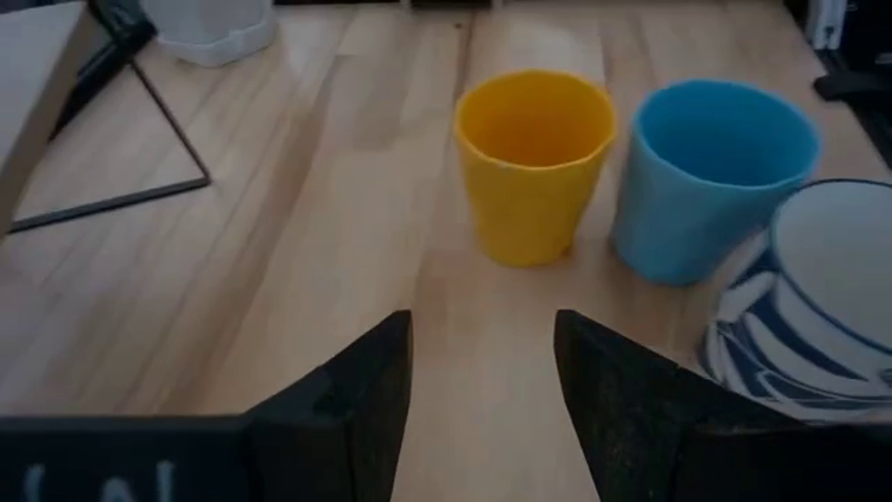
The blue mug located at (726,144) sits 23.7 centimeters from the gripper's fingertips.
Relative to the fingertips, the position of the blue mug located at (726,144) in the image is higher.
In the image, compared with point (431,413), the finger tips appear higher.
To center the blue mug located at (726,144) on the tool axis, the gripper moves 15.5 centimeters to the right and 2.6 centimeters up.
